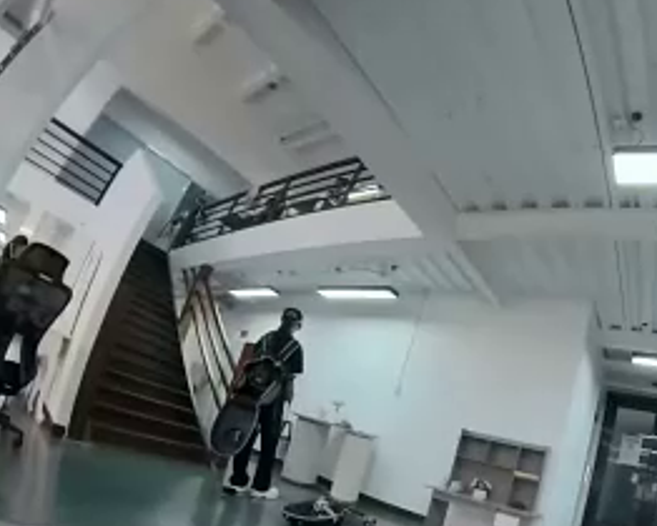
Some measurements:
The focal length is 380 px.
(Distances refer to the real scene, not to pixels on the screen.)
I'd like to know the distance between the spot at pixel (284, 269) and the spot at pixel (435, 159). Just about 3.00m.
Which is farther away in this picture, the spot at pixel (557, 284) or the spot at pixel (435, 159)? The spot at pixel (557, 284) is further away.
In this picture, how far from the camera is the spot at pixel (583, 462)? About 3.26m from the camera.
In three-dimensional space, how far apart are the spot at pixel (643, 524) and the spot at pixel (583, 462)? Roughly 1.65m in a straight line.
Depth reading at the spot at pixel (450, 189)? 2.86m from the camera.
